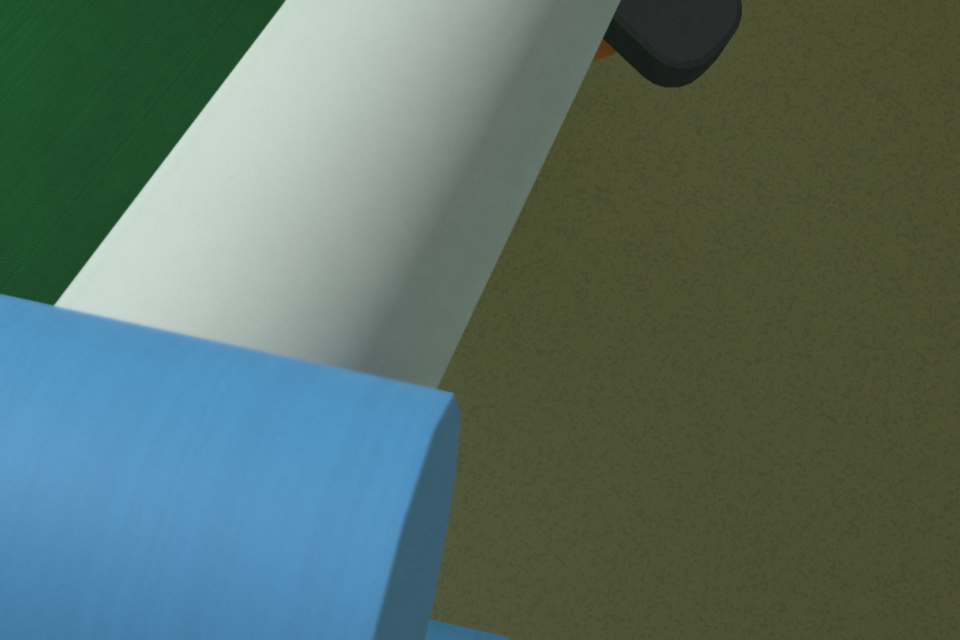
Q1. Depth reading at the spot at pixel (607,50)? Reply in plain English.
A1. 73.5 centimetres, roughly.

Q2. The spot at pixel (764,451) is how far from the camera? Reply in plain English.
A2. 76.9 centimetres.

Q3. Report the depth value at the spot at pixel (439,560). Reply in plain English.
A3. Approximately 28.3 centimetres.

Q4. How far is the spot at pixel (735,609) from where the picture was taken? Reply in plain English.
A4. The camera is 74.3 centimetres from the spot at pixel (735,609).

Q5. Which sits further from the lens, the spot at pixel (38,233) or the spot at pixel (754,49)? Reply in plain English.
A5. I think the spot at pixel (754,49).

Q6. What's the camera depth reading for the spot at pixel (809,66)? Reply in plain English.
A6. 83.9 centimetres or so.

